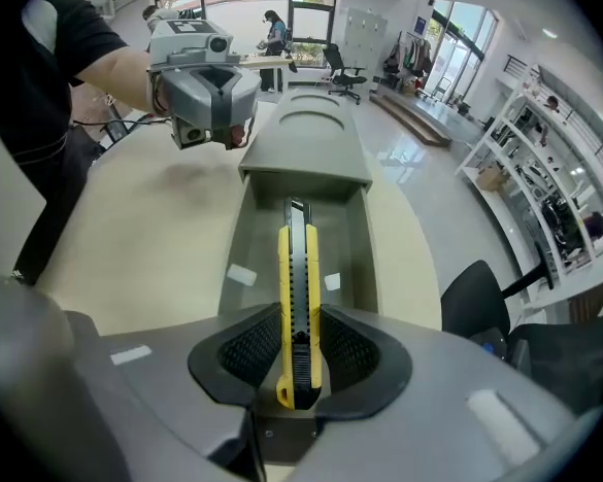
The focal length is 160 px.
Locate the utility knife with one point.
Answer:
(298,278)

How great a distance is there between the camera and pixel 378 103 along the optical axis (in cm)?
223.4

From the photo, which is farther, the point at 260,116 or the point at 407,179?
the point at 407,179

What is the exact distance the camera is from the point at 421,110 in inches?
76.88

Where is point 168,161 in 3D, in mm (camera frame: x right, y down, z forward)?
(-256, -148, 219)

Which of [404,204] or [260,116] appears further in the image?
[260,116]

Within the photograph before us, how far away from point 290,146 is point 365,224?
102mm

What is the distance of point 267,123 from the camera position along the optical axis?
0.506 feet

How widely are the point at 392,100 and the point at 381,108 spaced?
0.398m

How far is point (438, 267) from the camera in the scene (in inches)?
38.11

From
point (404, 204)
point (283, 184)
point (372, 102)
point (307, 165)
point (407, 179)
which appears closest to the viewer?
point (307, 165)

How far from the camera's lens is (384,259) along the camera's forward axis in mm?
163

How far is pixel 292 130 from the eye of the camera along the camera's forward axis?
0.495 feet

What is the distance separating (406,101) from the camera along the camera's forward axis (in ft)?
7.050

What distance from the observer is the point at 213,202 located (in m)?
0.181

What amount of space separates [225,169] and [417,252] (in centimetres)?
29.2

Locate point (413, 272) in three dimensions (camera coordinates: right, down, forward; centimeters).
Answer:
(13.0, 3.8, 15.8)

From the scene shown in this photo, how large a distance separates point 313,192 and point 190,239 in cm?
15.2
